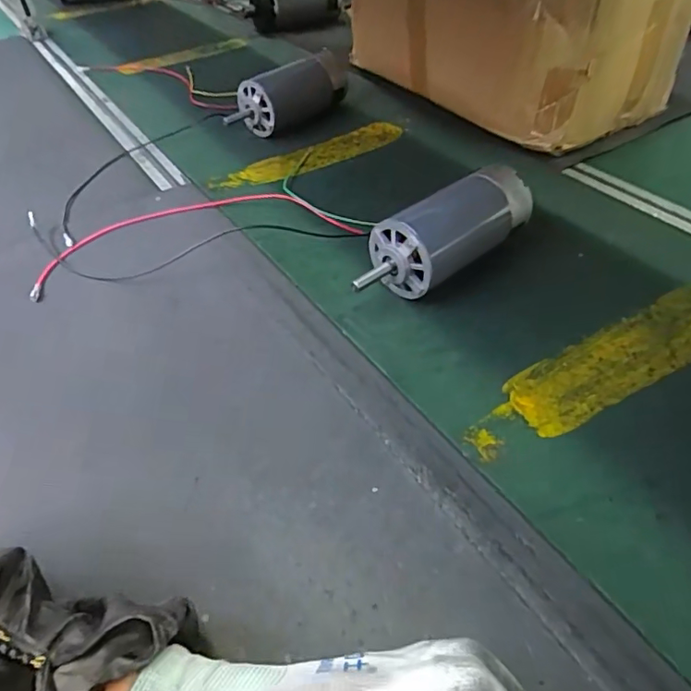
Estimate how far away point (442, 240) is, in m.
0.516
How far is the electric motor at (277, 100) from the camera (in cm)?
83.7
